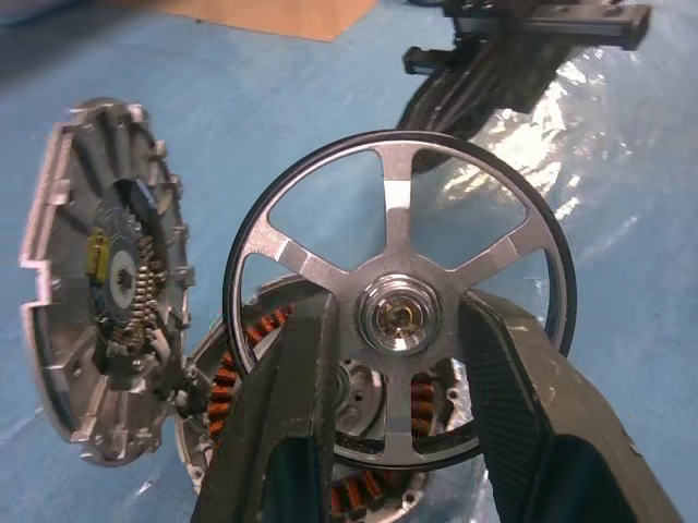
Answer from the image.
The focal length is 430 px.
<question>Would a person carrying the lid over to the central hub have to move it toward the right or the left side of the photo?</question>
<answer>Right</answer>
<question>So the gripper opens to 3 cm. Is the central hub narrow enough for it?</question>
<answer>Yes</answer>
